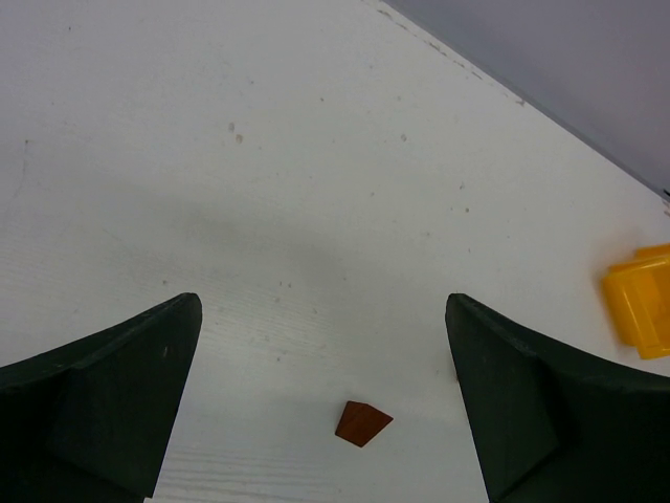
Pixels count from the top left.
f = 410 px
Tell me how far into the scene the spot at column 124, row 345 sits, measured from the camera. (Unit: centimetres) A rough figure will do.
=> 10 centimetres
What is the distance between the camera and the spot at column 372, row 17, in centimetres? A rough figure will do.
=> 45 centimetres
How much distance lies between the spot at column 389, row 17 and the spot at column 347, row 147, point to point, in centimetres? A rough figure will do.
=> 19 centimetres
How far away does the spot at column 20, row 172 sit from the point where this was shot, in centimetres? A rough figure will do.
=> 26 centimetres
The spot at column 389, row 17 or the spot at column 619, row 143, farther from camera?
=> the spot at column 619, row 143
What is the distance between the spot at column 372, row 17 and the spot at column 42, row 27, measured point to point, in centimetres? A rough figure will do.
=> 31 centimetres
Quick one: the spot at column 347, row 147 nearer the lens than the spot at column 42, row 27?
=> no
